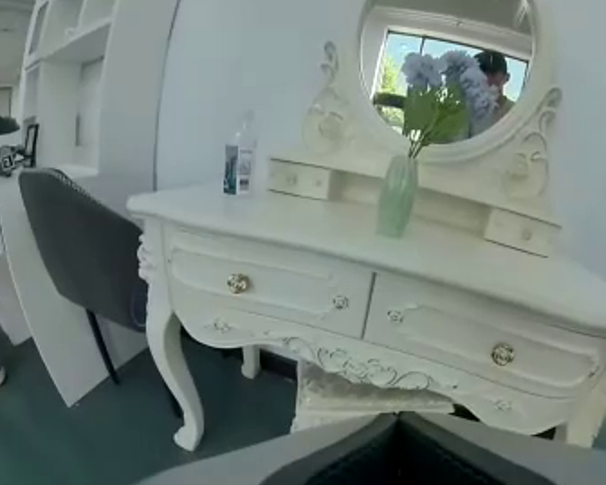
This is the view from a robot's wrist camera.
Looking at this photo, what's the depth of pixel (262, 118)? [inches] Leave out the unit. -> 32.7
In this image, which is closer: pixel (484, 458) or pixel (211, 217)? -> pixel (484, 458)
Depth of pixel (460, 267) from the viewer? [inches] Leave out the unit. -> 12.7
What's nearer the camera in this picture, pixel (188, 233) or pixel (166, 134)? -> pixel (188, 233)
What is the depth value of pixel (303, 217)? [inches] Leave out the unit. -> 19.1
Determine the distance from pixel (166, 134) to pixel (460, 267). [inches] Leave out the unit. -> 43.7
